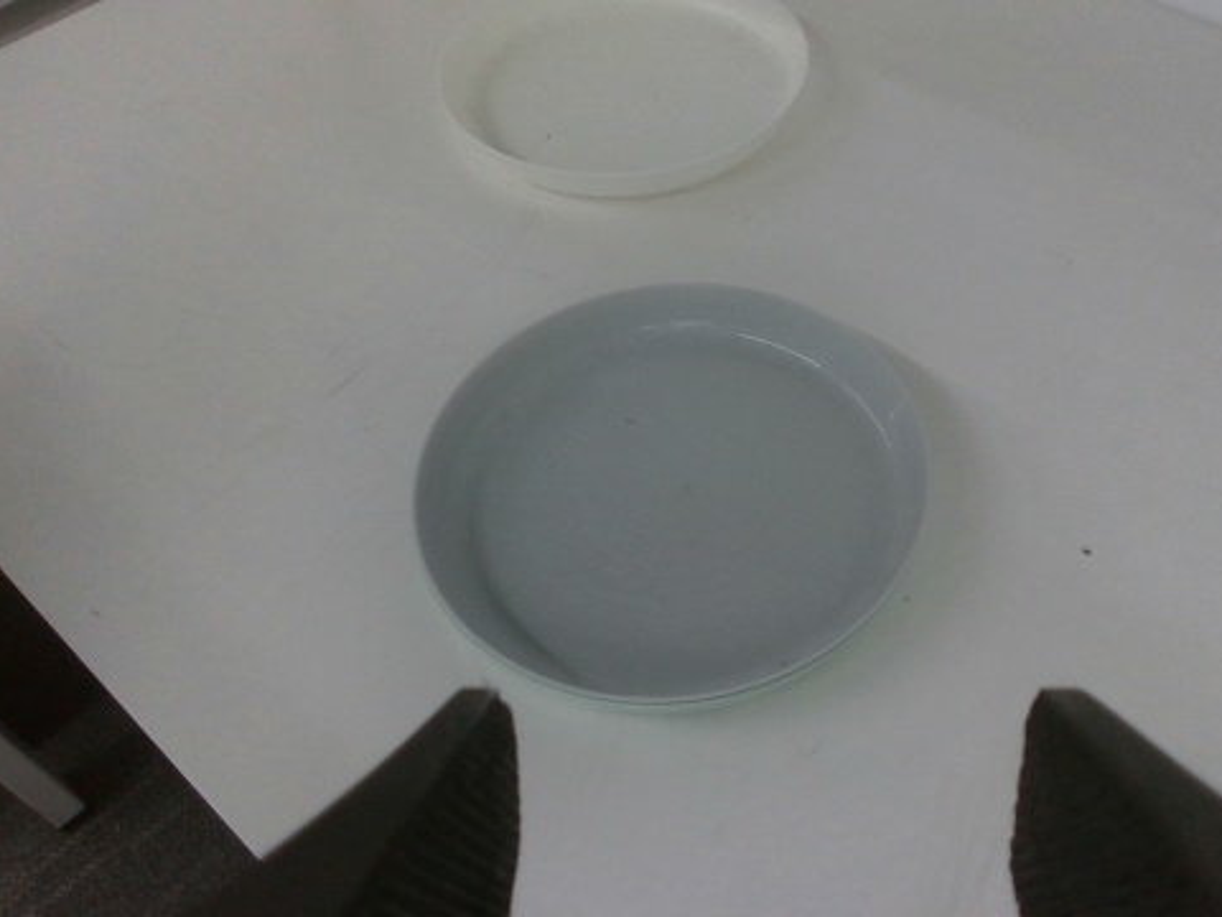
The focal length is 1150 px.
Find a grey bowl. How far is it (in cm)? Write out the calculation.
Location: (673, 472)
Opposite edges: (418, 494), (922, 494)
Span in the image = 922 - 418 = 504 px
Actual span ≈ 17.9 cm
Distance from the camera = focal length × actual span / span in the image = 1150 × 17.9 / 504 = 40.8 cm
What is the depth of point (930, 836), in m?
0.351
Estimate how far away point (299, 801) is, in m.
0.367
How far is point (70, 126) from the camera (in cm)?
59.5
